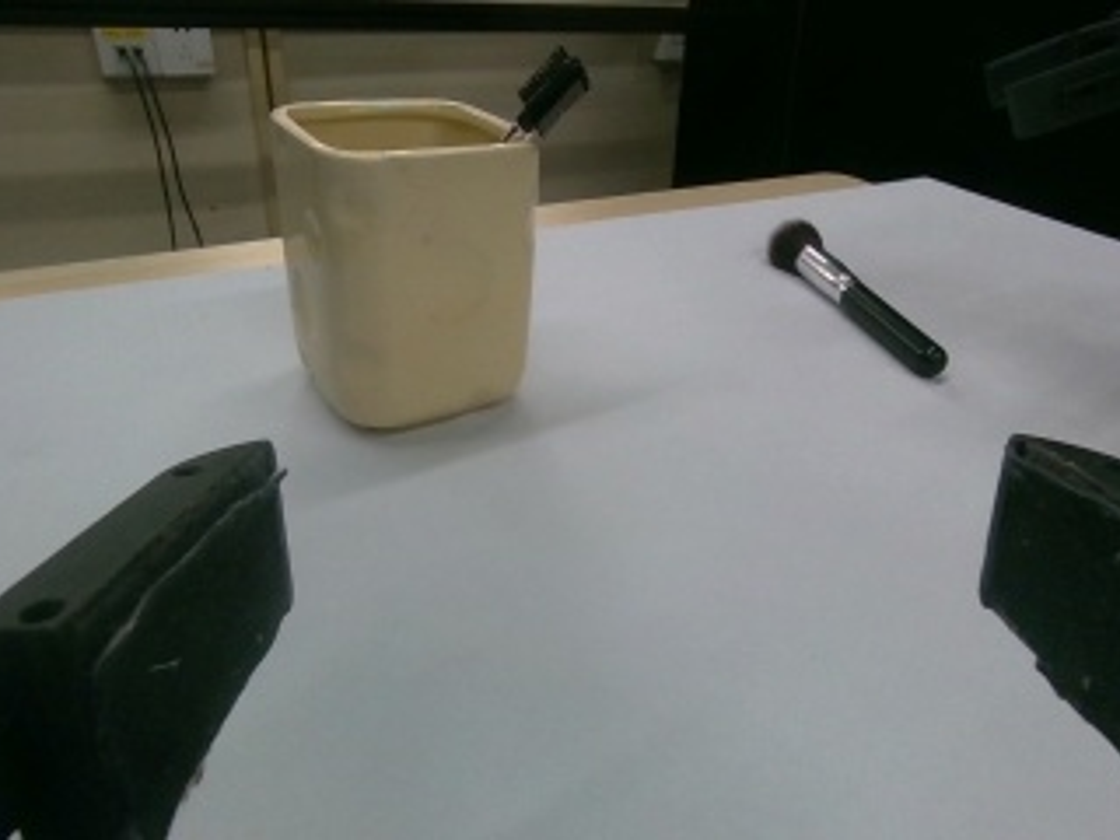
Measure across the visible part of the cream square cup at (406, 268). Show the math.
Physical span ≈ 13.4 cm
Opposite edges: (406, 99), (406, 425)
Span in the image = 425 - 99 = 326 px
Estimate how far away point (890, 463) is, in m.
0.308
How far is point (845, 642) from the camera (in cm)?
22.5
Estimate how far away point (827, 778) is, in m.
0.187
